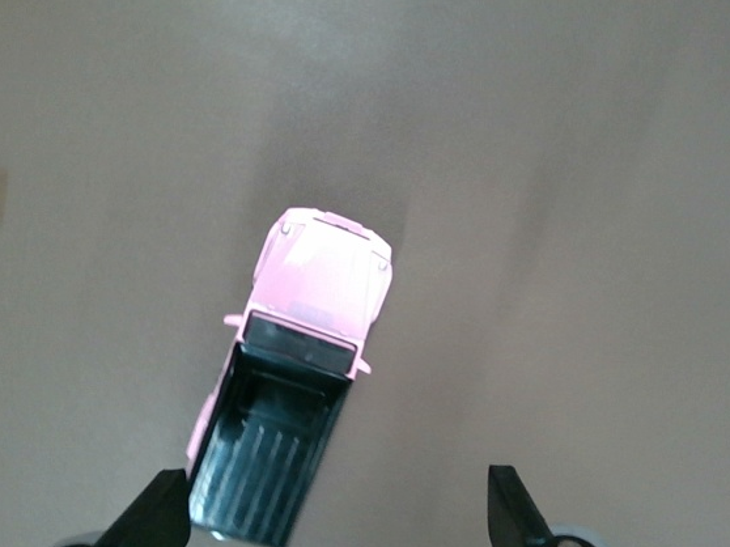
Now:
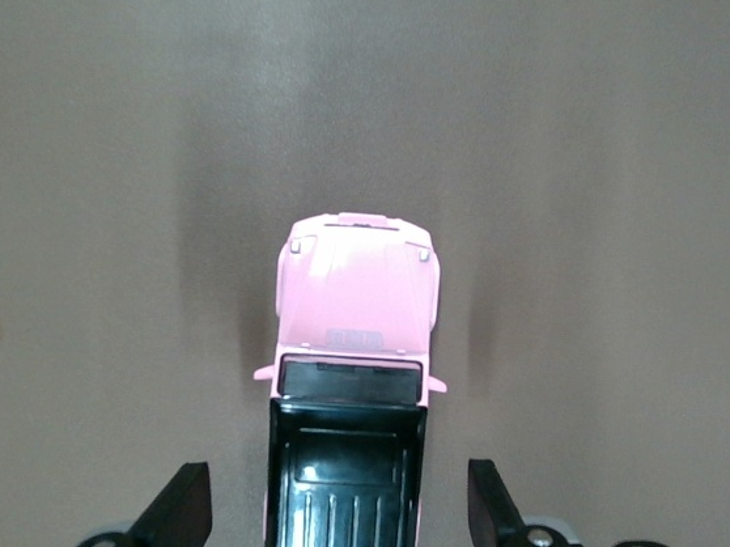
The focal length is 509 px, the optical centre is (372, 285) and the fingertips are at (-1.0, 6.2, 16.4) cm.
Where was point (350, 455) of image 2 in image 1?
[284, 400]
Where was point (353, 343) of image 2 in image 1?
[309, 317]
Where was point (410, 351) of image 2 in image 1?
[350, 335]
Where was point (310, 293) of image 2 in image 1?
[286, 268]
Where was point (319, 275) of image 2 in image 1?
[297, 257]
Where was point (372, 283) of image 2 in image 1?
[337, 274]
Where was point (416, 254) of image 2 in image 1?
[377, 263]
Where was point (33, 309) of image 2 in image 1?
[39, 209]
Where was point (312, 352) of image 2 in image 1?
[275, 314]
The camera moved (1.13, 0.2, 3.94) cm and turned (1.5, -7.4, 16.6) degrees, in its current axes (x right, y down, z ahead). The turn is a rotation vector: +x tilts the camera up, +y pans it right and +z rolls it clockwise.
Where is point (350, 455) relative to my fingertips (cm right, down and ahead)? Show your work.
Match in image 1: (284, 400)
Lens distortion: small
Without the rotation = (284, 400) rotated by (-1.5, 7.4, -16.6) degrees = (387, 424)
Parallax in x = 387 - 350 = 37 px
Pixels from centre = 387 - 372 = 15 px
Depth = (focal length * move right - pixels from centre * move ahead) / parallax = (509 * 1.13 - 15 * 3.94) / 37 = (575.17 - 59.1) / 37 = 516.07 / 37 = 13.9 cm
Right of the camera = (x - centre x) * depth / focal length = (350 - 372) * 13.9 / 509 = -0.6 cm
Down from the camera = (y - centre y) * depth / focal length = (455 - 285) * 13.9 / 509 = 4.6 cm
From the fingertips = (right, down, depth) - fingertips = (-0.6, 4.6, 13.9) - (-1.0, 6.2, 16.4) = (0.4, -1.6, -2.5) cm
Between the fingers? maybe
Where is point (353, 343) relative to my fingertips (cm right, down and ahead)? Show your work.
Match in image 1: (309, 317)
Lens distortion: small
Without the rotation = (309, 317) rotated by (-1.5, 7.4, -16.6) degrees = (388, 337)
Parallax in x = 388 - 353 = 35 px
Pixels from centre = 388 - 372 = 16 px
Depth = (focal length * move right - pixels from centre * move ahead) / parallax = (509 * 1.13 - 16 * 3.94) / 35 = (575.17 - 63.04) / 35 = 512.13 / 35 = 14.6 cm
Right of the camera = (x - centre x) * depth / focal length = (353 - 372) * 14.6 / 509 = -0.5 cm
Down from the camera = (y - centre y) * depth / focal length = (343 - 285) * 14.6 / 509 = 1.7 cm
From the fingertips = (right, down, depth) - fingertips = (-0.5, 1.7, 14.6) - (-1.0, 6.2, 16.4) = (0.5, -4.5, -1.8) cm
Between the fingers? no
